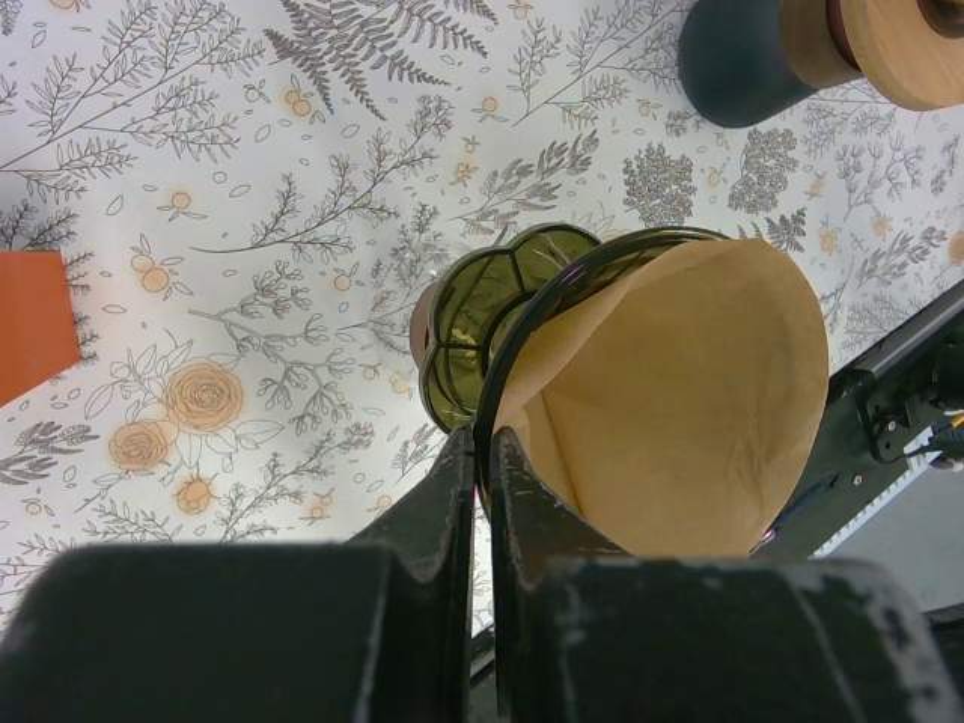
How far would my fingertips travel in a straight line to get to the dripper at x=482, y=309?
4 centimetres
In gripper-forward terms, how far away is the coffee filter at x=678, y=408 from the tips?
3 centimetres
to reach the coffee filter at x=678, y=408 do the jaws go right? Yes or no?
yes
